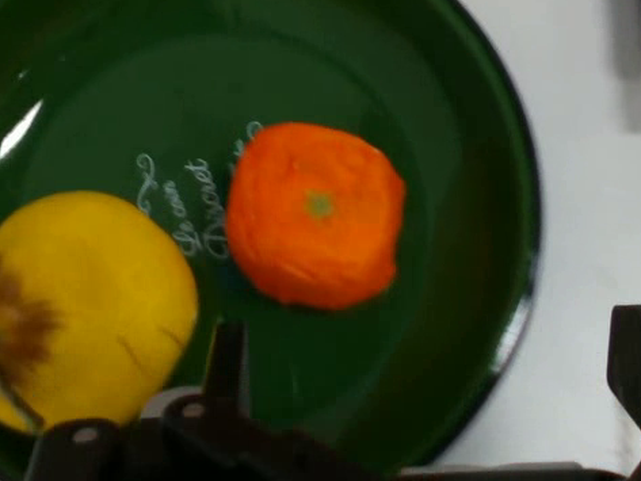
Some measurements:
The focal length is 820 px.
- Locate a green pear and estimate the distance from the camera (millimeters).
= not in frame
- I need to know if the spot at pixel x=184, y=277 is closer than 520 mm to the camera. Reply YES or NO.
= YES
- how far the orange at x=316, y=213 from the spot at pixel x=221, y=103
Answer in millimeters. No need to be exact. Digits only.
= 79
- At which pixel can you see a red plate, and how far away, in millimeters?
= not in the image
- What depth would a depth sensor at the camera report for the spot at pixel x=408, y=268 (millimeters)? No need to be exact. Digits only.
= 291
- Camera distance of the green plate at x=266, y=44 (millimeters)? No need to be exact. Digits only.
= 309
